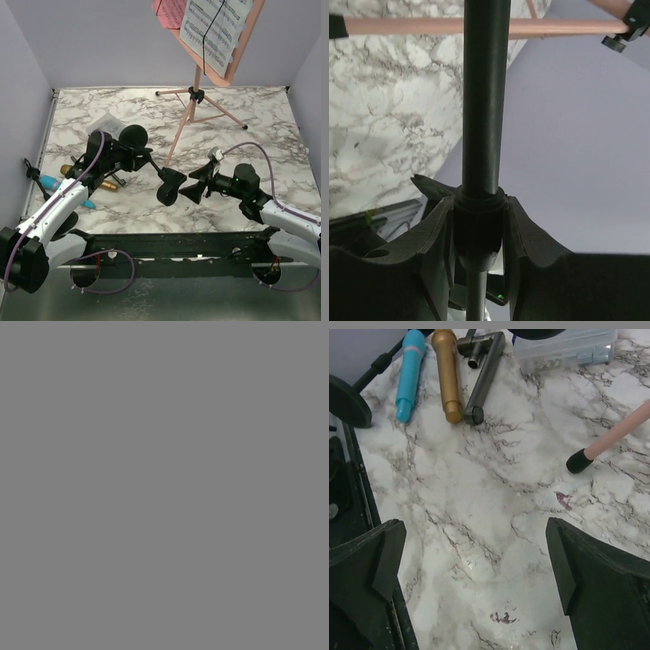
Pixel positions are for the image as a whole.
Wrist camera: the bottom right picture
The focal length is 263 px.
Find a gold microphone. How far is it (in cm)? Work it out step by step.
Position in the image: (446, 372)
Edge pixels: (439, 377), (459, 375)
Apparent size = √((459 - 439)² + (377 - 375)²) = 20 px
Real size ≈ 3.4 cm
Distance from the camera = focal length · real size / apparent size = 263 · 3.4 / 20 = 44.7 cm
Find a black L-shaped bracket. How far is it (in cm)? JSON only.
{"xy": [483, 369], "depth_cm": 41.0}
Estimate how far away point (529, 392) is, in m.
0.38
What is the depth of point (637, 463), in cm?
26.9
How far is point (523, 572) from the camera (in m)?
0.26
